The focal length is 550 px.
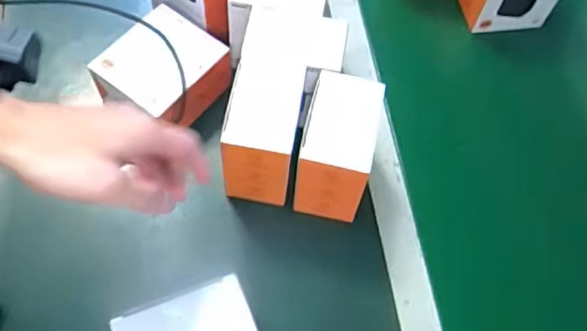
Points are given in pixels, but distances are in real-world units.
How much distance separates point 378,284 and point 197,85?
27.4cm

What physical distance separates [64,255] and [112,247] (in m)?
0.04

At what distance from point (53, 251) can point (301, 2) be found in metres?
0.34

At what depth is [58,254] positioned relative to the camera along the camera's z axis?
0.54m

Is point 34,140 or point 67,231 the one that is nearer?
point 34,140

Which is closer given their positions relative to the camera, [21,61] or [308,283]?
[21,61]

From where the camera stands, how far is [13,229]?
1.743 ft

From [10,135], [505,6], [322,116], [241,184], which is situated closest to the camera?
[10,135]

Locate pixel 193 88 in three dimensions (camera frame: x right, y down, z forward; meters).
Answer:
(-0.104, -0.080, 0.579)

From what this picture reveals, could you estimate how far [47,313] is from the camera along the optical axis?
51.3 centimetres

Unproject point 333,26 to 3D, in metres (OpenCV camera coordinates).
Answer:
(0.039, -0.137, 0.546)

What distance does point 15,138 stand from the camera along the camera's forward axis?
311 mm

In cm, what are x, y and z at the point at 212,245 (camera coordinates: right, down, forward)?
(-8.3, 8.2, 56.5)

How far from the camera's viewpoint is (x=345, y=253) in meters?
0.56

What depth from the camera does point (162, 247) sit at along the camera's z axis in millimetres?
560

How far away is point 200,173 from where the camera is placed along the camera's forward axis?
41.2 cm

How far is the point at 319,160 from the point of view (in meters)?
0.48

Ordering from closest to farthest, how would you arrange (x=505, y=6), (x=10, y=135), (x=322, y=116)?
(x=10, y=135)
(x=322, y=116)
(x=505, y=6)

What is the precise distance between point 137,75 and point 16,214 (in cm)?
18.0

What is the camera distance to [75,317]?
0.52 metres

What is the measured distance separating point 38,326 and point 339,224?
30.1 cm

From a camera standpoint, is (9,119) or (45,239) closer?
(9,119)

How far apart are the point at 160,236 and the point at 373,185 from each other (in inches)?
8.84
